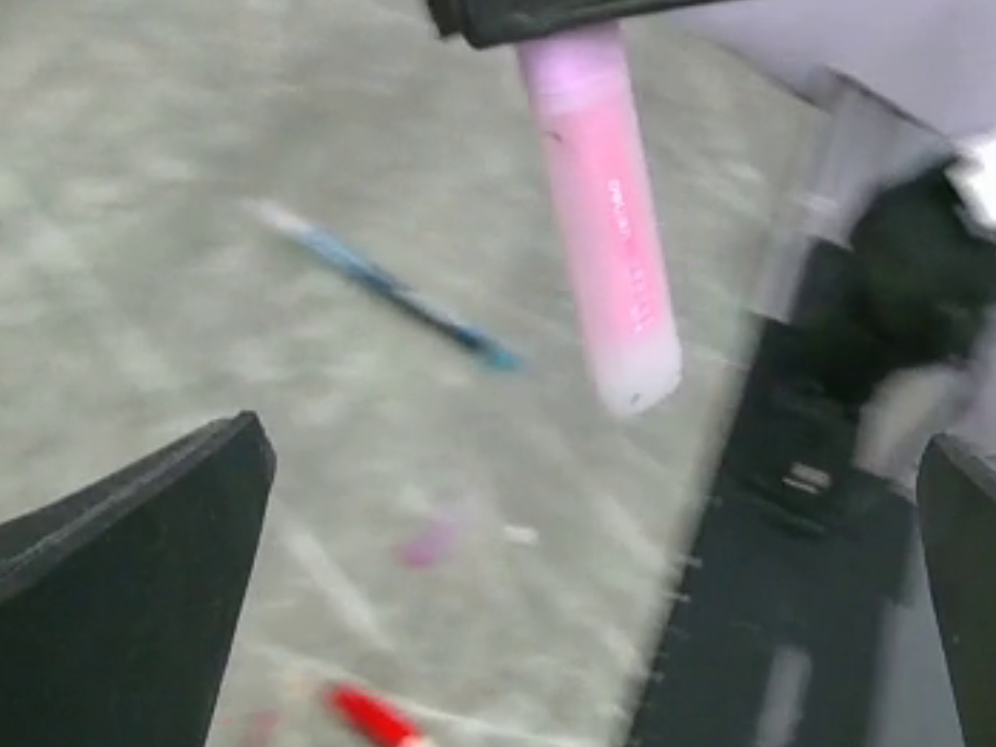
Query: If a cord tied at the lens exactly reached the wide pale pink pen at x=600, y=215, would it be too short for the blue pen at x=386, y=286?
Result: Yes
Query: Making a two-panel strip of the blue pen at x=386, y=286 and the wide pale pink pen at x=600, y=215 arranged as they are in the photo, which panel goes on the left, the blue pen at x=386, y=286 or the wide pale pink pen at x=600, y=215?
Result: The blue pen
Query: If the rule is 'grab the wide pale pink pen at x=600, y=215 unless it is farther from the camera than the blue pen at x=386, y=286', should the wide pale pink pen at x=600, y=215 be grabbed?
Result: Yes
Query: In the camera's view, shifting the gripper which way, left or right, would widen the sideways gap to the blue pen at x=386, y=286?
Result: Right
Query: With the photo rotated by two full turns, is the wide pale pink pen at x=600, y=215 to the right or left of the red cap at x=380, y=719?
Result: Right
